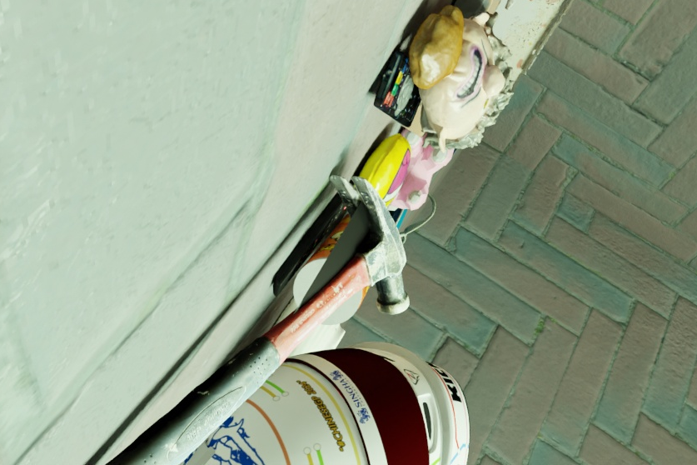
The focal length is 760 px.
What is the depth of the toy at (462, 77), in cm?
62.8
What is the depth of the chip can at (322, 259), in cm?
77.7
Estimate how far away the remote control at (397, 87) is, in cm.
63.3
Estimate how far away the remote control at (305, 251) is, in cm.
70.8
